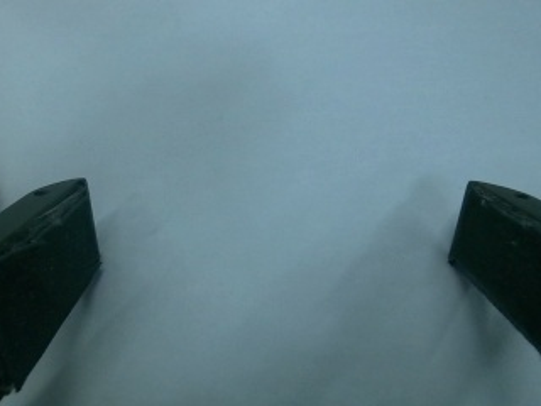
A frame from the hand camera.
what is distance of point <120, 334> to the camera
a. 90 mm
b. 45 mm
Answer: a. 90 mm
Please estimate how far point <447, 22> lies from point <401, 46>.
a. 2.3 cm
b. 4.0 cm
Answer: a. 2.3 cm
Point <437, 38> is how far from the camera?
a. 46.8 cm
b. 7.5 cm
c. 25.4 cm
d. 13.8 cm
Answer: d. 13.8 cm
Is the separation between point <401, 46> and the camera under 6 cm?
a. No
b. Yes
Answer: a. No
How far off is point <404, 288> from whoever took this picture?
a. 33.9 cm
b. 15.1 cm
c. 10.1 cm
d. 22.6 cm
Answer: c. 10.1 cm
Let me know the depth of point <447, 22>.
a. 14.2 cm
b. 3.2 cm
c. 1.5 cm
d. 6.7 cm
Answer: a. 14.2 cm
